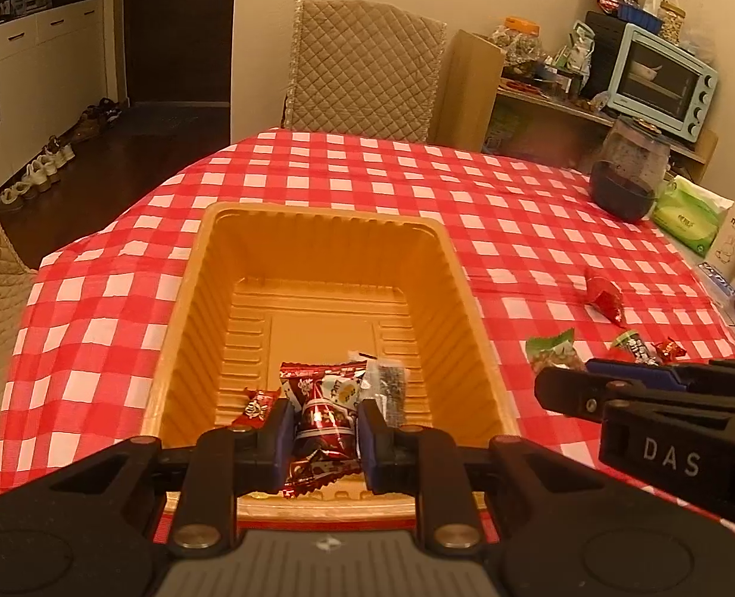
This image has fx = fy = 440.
What's the camera's distance to the spot at pixel column 137, row 71? 2.586m
I'd like the distance from the camera to the spot at pixel column 473, row 375. 0.287m
how far apart the spot at pixel column 557, row 513 and the spot at pixel column 67, row 337 0.377m
